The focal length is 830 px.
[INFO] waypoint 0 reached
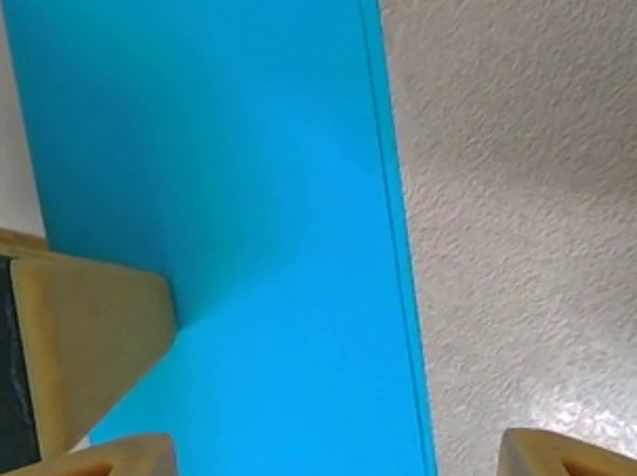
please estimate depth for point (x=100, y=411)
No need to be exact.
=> 0.15 m
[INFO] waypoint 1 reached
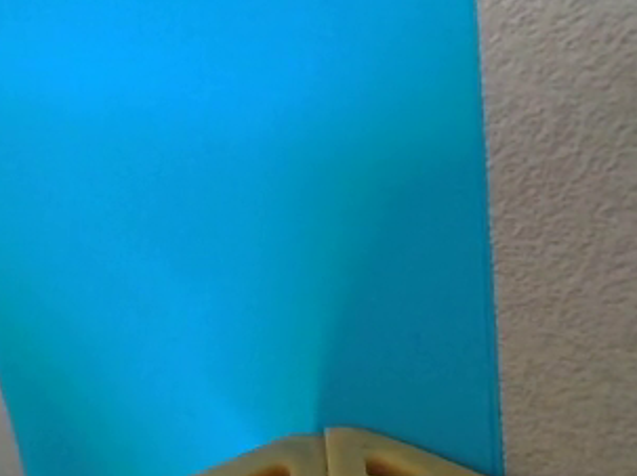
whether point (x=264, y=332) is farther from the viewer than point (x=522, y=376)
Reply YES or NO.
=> YES
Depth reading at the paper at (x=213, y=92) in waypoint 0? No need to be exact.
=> 0.16 m
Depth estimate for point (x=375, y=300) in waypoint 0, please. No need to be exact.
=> 0.14 m
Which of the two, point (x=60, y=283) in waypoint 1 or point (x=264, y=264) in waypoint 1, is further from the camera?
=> point (x=60, y=283) in waypoint 1
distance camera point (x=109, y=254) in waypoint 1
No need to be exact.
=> 0.11 m
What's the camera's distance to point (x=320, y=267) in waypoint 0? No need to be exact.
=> 0.15 m
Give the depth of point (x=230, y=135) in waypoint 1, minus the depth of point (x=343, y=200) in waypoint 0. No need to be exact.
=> -0.05 m
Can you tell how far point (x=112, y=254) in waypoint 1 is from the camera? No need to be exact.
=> 0.11 m
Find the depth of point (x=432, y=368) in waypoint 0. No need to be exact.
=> 0.13 m
